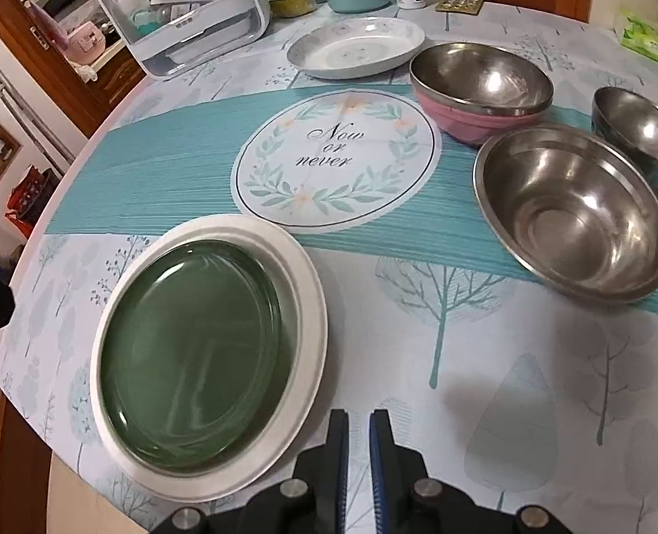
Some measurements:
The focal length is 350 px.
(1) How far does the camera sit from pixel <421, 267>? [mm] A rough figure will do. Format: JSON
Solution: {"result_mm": 238}
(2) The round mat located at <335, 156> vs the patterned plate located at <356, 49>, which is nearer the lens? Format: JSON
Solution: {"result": "round mat"}
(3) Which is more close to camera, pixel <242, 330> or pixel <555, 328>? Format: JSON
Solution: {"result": "pixel <555, 328>"}
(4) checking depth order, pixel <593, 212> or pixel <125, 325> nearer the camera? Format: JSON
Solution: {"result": "pixel <593, 212>"}
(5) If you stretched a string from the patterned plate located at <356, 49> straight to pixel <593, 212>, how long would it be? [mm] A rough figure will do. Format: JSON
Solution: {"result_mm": 366}
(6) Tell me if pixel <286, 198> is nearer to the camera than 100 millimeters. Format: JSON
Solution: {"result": false}
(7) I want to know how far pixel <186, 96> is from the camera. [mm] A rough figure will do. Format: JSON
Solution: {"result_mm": 489}
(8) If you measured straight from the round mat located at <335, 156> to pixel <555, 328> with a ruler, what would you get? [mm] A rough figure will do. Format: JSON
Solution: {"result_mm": 235}
